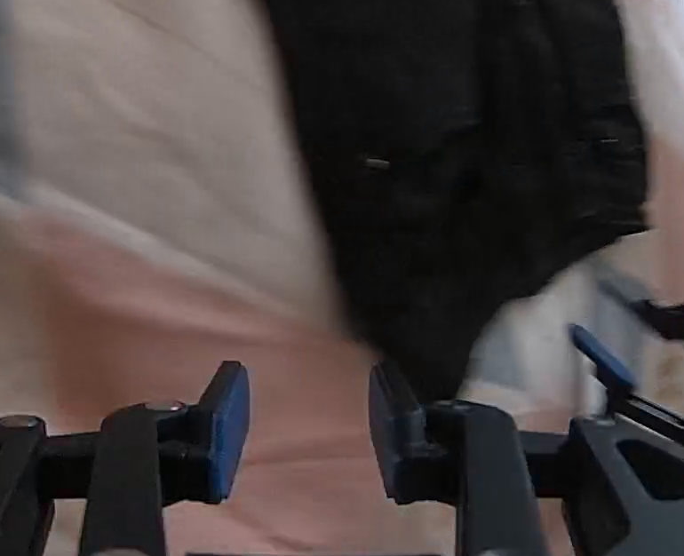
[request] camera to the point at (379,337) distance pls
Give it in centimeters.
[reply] 25.8 cm
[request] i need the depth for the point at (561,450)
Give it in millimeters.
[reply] 98 mm
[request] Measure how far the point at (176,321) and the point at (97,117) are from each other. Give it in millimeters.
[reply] 65 mm
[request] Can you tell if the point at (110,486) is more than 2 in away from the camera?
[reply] Yes
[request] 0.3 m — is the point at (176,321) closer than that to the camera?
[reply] Yes
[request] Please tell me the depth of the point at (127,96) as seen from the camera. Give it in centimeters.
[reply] 17.6 cm
